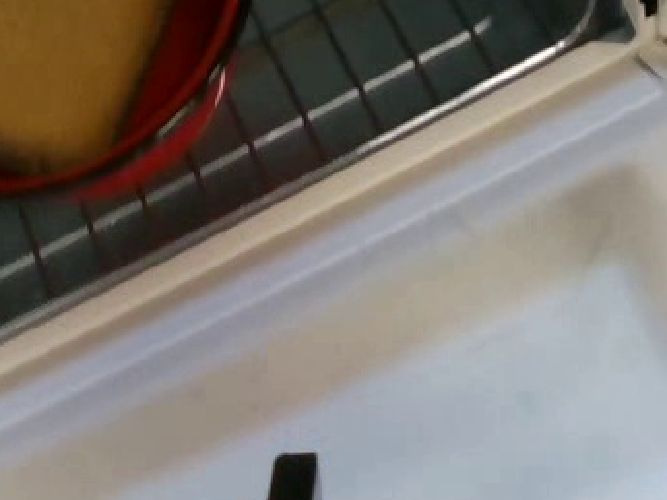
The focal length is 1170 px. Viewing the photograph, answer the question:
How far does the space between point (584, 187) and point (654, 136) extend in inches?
1.29

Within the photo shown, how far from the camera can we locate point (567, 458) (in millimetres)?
410

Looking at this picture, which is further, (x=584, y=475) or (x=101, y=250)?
(x=101, y=250)

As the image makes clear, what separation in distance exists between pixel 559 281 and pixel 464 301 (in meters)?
0.04

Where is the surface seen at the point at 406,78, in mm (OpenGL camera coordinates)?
(30, 72, -492)

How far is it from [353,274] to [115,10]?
14.6 centimetres

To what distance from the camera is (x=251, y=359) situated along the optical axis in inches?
18.13

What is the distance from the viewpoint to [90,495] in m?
0.46

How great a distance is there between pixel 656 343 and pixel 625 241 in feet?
0.14

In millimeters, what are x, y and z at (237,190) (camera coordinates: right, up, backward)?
(-40, 25, -495)

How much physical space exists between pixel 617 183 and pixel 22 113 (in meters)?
0.23

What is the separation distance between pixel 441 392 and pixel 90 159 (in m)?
0.16

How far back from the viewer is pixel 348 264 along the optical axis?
464 mm

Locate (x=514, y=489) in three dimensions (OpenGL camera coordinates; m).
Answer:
(0.064, -0.085, -0.411)

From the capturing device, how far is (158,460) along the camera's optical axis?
17.93 inches

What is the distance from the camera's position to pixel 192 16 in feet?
1.64

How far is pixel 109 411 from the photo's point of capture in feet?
1.54

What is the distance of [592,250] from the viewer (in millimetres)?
438

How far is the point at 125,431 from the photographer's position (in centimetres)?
46.4
